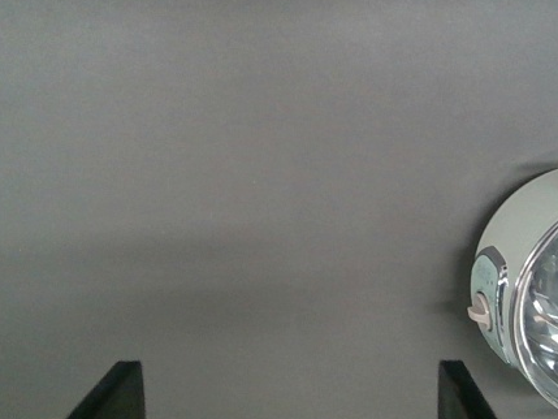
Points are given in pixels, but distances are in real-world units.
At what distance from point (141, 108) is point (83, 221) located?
0.15 meters

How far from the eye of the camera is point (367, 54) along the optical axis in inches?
21.39

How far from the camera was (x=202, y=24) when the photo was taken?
0.55 m

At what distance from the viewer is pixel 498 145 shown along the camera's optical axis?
1.819 ft

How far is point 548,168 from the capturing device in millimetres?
556

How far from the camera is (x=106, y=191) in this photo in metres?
0.60

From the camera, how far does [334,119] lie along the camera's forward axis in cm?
56.2

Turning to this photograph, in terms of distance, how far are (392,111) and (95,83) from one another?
333mm

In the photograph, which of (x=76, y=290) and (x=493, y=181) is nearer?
(x=493, y=181)

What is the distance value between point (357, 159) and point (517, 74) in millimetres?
200

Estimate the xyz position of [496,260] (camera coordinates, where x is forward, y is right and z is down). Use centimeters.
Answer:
(49.9, 22.2, 5.2)

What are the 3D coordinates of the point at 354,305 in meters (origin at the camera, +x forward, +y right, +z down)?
(0.611, 0.092, 0.116)

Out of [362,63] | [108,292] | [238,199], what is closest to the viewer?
[362,63]

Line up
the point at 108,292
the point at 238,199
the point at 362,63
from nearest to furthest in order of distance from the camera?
the point at 362,63 → the point at 238,199 → the point at 108,292

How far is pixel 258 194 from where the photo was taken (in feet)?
1.93

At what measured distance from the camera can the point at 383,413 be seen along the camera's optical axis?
25.24 inches

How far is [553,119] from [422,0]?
19.9cm

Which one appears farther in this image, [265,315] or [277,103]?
[265,315]

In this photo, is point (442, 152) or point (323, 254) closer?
point (442, 152)

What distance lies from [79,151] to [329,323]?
357 millimetres

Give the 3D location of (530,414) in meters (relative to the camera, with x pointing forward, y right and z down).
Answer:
(0.628, 0.324, 0.265)

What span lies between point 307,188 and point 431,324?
22.8 centimetres

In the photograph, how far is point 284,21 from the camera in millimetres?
543
